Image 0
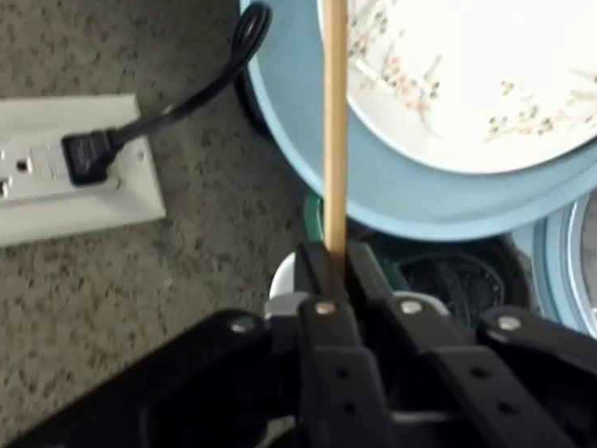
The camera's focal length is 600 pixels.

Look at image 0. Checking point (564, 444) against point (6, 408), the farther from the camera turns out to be point (6, 408).
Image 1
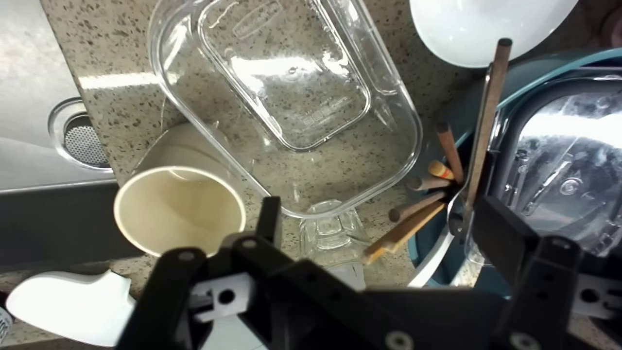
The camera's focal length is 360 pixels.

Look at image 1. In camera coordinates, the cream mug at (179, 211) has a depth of 0.315 metres.
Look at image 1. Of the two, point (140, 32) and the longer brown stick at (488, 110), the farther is point (140, 32).
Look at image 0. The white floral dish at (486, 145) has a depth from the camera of 0.262 metres.
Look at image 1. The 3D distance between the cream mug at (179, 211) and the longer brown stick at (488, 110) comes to 0.254 metres.
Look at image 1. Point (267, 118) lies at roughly 0.329 metres from the camera.
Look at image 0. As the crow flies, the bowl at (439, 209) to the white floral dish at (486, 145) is 0.033 metres.
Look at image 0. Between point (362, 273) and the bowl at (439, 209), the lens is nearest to point (362, 273).
